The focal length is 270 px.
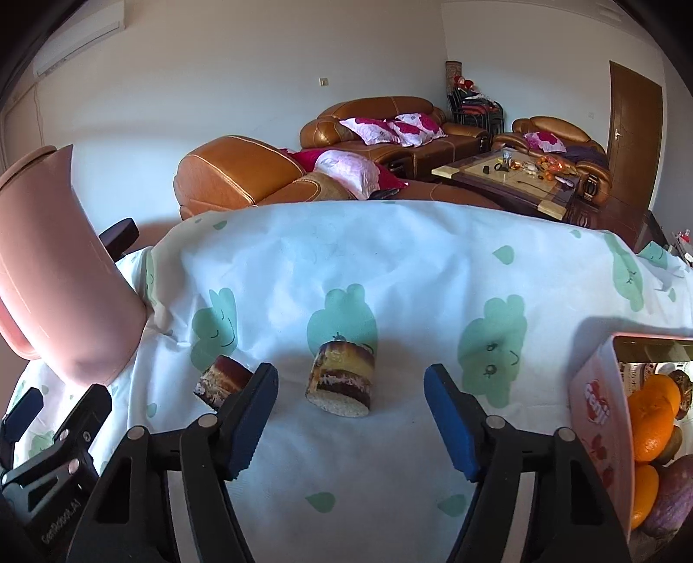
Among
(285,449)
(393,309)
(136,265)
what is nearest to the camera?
(285,449)

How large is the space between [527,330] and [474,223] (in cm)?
7.2

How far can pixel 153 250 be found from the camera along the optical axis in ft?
0.657

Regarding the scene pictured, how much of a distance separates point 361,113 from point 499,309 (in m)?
2.665

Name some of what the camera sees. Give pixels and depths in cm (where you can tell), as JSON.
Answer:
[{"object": "pink box", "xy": [600, 416]}, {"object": "wooden door", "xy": [635, 126]}, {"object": "cluttered low table", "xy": [511, 178], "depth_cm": 123.3}, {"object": "dull purple fruit", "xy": [671, 498]}, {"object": "white cloth", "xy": [390, 269], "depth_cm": 15.4}]

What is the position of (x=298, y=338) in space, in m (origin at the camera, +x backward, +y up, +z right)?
(-0.169, -0.026, -0.033)

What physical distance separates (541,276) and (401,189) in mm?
1300

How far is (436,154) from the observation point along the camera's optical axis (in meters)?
2.007

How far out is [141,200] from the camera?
4.826 feet

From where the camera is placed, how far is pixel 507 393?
127 mm

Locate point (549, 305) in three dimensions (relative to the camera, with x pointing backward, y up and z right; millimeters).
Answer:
(-124, -4, 117)

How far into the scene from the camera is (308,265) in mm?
166

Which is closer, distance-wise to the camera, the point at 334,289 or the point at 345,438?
the point at 345,438

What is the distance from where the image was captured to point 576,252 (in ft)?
0.400

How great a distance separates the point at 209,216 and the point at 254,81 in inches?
90.83

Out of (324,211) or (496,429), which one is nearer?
(496,429)

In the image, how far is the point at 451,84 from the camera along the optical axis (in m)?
2.815

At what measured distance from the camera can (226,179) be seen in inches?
33.85
